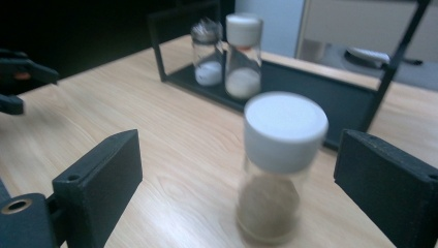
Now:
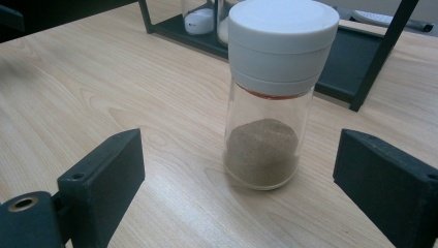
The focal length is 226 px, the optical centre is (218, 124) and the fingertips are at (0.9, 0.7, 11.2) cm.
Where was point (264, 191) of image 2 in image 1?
[273, 244]
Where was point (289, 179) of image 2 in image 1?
[293, 231]
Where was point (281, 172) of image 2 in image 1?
[286, 226]
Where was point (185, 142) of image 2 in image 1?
[201, 193]
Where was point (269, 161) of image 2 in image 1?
[275, 218]
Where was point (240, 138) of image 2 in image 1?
[250, 196]
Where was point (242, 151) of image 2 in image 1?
[252, 207]
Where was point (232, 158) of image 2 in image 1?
[244, 213]
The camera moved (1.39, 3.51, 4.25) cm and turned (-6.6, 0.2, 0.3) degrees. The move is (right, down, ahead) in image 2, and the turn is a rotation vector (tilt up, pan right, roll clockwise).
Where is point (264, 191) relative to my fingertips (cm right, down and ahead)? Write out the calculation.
In image 1: (273, 244)
Lens distortion: small
Without the rotation = (273, 244) rotated by (6.6, -0.2, -0.3) degrees = (270, 212)
Parallax in y = 212 − 191 = 21 px
Pixels from centre = 212 − 124 = 88 px
Depth = (focal length × move down − pixels from centre × move ahead) / parallax = (226 × 3.51 − 88 × 4.25) / 21 = (793.26 − 374) / 21 = 419.26 / 21 = 20.0 cm
Right of the camera = (x − centre x) × depth / focal length = (264 − 218) × 20.0 / 226 = 4.1 cm
Down from the camera = (y − centre y) × depth / focal length = (191 − 124) × 20.0 / 226 = 5.9 cm
Offset = (right, down, depth) − fingertips = (4.1, 5.9, 20.0) − (0.9, 0.7, 11.2) = (3.2, 5.2, 8.8) cm
Between the fingers? no
